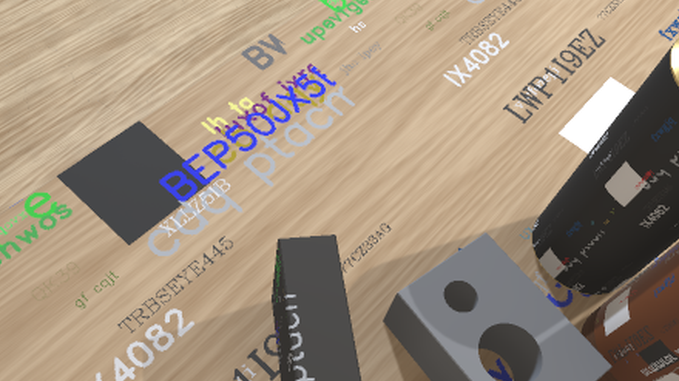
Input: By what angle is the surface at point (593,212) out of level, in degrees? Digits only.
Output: 90
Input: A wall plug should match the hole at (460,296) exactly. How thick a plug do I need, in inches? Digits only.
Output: 0.6
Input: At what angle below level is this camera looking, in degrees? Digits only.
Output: 56
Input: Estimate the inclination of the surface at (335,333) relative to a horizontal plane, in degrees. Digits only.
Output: 0
